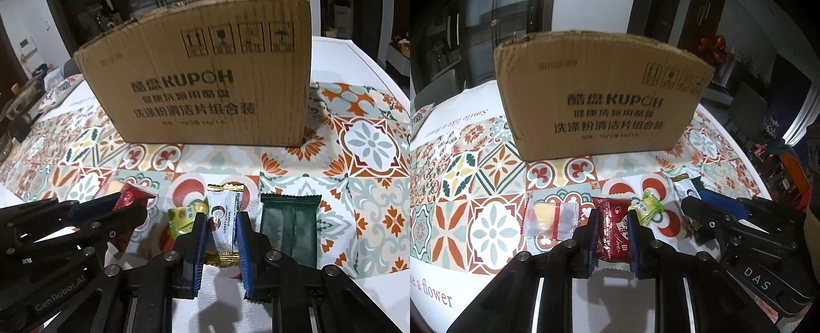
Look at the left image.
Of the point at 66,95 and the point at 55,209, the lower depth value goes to the point at 55,209.
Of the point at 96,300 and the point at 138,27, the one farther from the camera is the point at 138,27.
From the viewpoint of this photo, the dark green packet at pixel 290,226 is 13.9 centimetres away.
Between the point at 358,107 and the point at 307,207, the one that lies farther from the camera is the point at 358,107.
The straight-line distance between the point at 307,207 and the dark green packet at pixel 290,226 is 2.3 centimetres.
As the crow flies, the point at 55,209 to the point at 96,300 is 10.0 centimetres.
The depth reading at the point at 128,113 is 21.4 centimetres.
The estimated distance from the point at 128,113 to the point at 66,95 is 64.8 centimetres.
